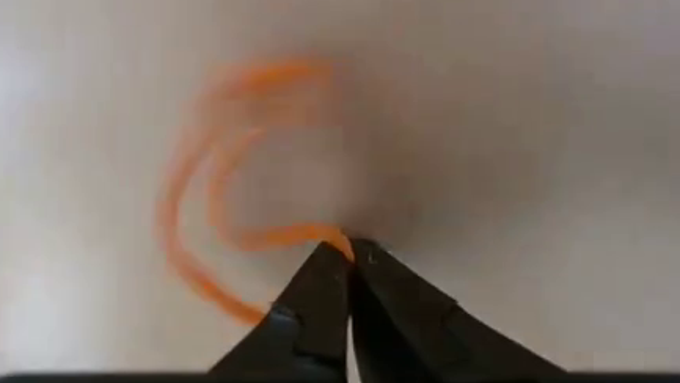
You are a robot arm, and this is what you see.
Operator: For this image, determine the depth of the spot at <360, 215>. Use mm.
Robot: Approximately 108 mm.
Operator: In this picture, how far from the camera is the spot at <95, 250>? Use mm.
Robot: I'd estimate 124 mm.
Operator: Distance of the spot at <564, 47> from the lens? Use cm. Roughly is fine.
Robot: About 9 cm from the camera.
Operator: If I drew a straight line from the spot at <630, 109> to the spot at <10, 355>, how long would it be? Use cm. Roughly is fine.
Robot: It comes to 17 cm.
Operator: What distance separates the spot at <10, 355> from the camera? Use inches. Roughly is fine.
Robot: About 6 in from the camera.
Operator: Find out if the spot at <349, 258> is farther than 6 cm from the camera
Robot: Yes
